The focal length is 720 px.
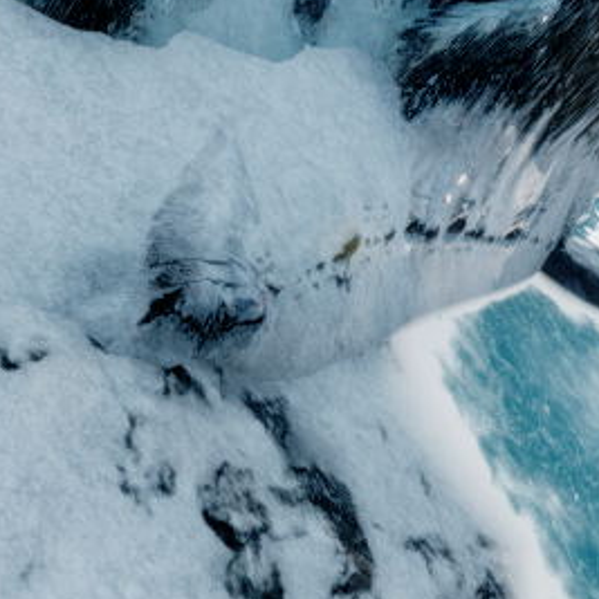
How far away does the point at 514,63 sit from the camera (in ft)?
34.9

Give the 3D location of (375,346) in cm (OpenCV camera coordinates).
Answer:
(93, 61, 937)

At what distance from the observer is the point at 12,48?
19.3 feet

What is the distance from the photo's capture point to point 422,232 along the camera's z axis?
1034 centimetres

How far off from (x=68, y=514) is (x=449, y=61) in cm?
777

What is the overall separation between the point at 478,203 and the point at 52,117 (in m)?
7.52

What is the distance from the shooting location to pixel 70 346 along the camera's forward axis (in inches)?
214

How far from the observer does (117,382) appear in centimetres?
555

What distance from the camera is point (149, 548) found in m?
4.96

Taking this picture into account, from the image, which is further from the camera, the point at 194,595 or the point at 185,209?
the point at 185,209

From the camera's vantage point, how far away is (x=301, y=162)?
8.26 metres

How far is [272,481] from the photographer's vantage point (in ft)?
20.2

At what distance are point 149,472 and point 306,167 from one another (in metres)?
4.28

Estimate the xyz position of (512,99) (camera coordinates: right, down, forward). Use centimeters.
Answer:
(311, -297, 1111)

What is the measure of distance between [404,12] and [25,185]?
604 cm

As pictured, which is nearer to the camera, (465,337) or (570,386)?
(465,337)

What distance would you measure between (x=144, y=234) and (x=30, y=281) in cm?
121

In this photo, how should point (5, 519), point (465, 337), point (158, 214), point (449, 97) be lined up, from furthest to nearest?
point (465, 337) → point (449, 97) → point (158, 214) → point (5, 519)

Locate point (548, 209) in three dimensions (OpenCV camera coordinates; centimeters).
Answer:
(466, -171, 1429)

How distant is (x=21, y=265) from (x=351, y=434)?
4003 millimetres

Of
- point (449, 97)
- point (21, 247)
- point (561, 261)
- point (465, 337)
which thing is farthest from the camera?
point (561, 261)

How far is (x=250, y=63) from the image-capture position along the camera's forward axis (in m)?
8.04

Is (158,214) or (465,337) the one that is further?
(465,337)
